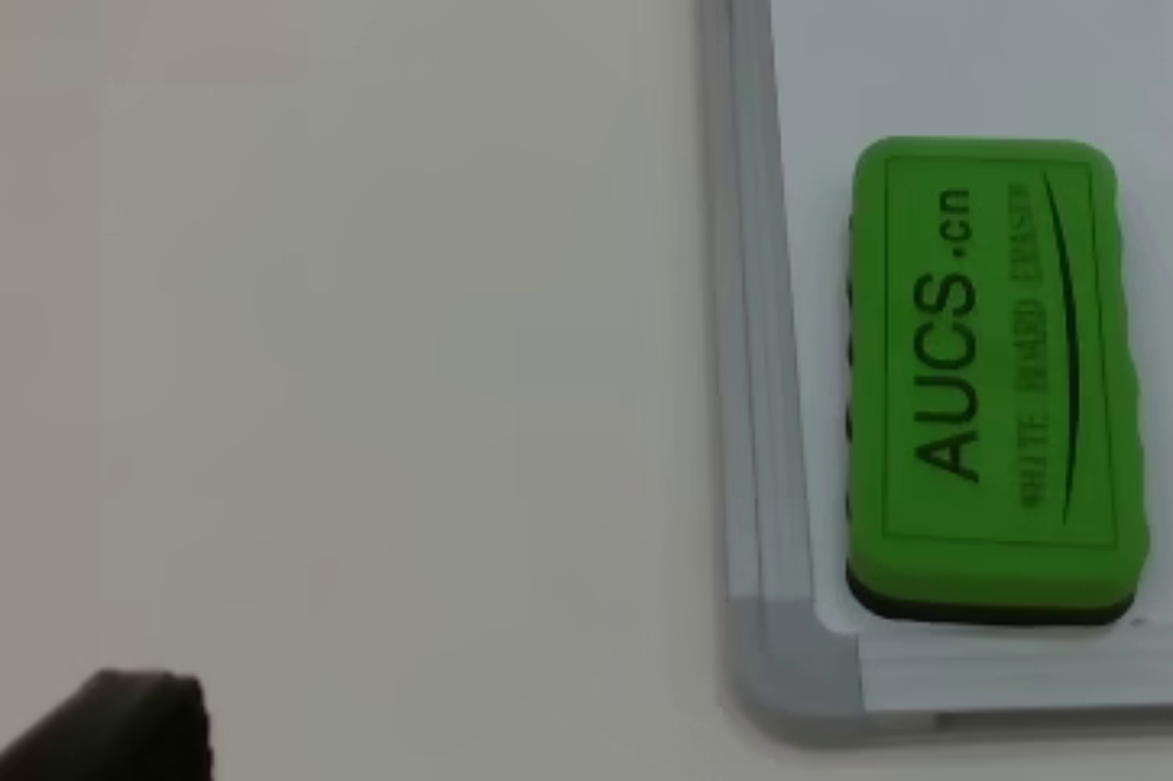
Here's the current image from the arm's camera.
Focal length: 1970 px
1. In the real world, how wide is the eraser?
A) 81mm
B) 58mm
C) 114mm
D) 41mm
B
2. What's the depth to the eraser?
A) 404mm
B) 232mm
A
